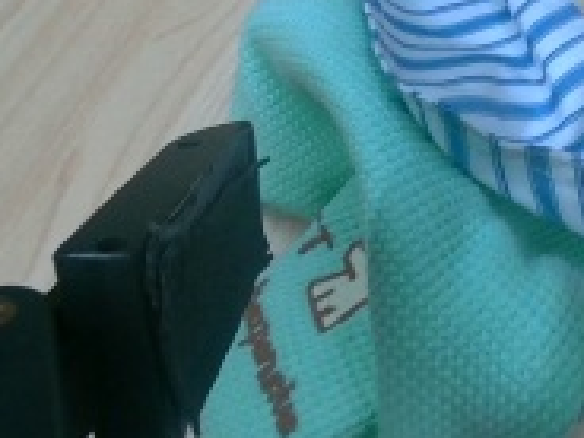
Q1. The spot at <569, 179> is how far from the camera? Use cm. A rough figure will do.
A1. 13 cm

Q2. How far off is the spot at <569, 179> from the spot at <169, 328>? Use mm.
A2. 90 mm

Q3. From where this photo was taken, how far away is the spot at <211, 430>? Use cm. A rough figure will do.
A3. 16 cm

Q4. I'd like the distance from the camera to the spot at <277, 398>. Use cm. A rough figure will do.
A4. 15 cm

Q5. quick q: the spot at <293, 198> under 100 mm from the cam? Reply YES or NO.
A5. NO

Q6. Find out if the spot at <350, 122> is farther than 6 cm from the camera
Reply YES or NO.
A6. YES

